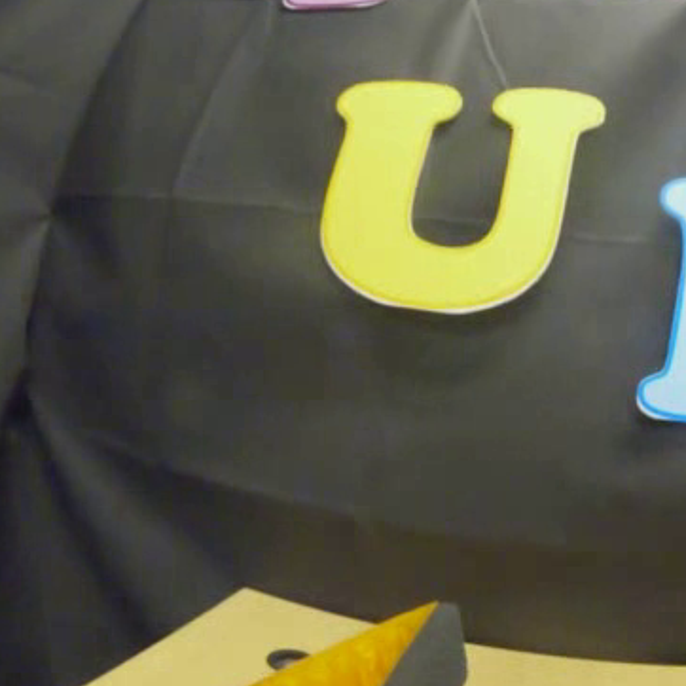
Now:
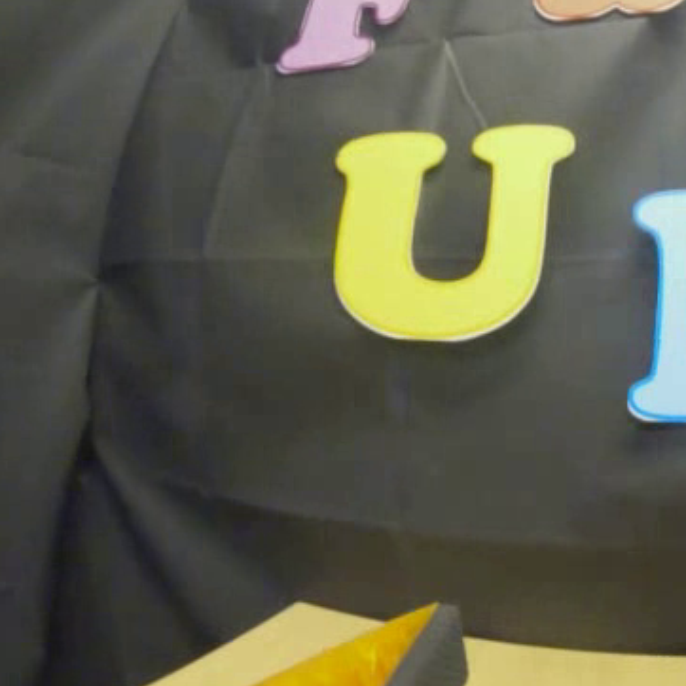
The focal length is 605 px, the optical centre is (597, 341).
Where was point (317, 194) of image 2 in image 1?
[311, 139]
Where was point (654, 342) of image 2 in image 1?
[671, 334]
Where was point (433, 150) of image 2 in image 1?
[448, 104]
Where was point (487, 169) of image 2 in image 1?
[507, 131]
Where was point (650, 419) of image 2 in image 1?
[658, 417]
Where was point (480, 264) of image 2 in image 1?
[488, 232]
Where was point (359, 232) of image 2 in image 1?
[354, 184]
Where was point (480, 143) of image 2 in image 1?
[501, 102]
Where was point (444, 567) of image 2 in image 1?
[415, 561]
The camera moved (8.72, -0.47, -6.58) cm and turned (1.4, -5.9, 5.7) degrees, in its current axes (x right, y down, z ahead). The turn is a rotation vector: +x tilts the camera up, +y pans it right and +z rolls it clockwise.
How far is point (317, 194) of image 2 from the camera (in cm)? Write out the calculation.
In image 1: (311, 139)
Lens distortion: too large to triangulate
Estimated depth: about 83.8 cm
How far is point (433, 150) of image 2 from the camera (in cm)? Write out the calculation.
In image 1: (448, 104)
Lens distortion: too large to triangulate
Estimated depth: about 83.0 cm
